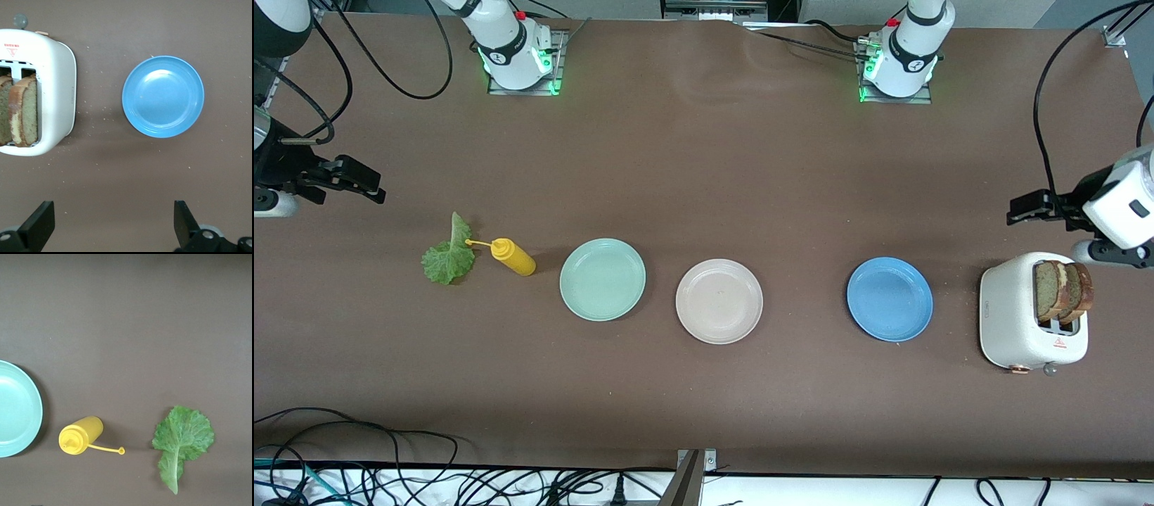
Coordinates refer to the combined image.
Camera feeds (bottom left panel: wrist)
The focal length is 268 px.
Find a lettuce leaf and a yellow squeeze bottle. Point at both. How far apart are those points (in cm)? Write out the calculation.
Lettuce leaf: at (182, 441), depth ≈ 53.4 cm
Yellow squeeze bottle: at (80, 435), depth ≈ 40.7 cm
Gap across the image ≈ 17.6 cm
Depth gap = 53.4 - 40.7 = 12.7 cm
Straight-line distance = √(gap across the image² + depth gap²) = √(17.6² + 12.7²) = 21.7 cm
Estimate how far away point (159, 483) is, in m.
0.570
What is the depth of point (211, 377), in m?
0.540
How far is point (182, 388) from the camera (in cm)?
54.4
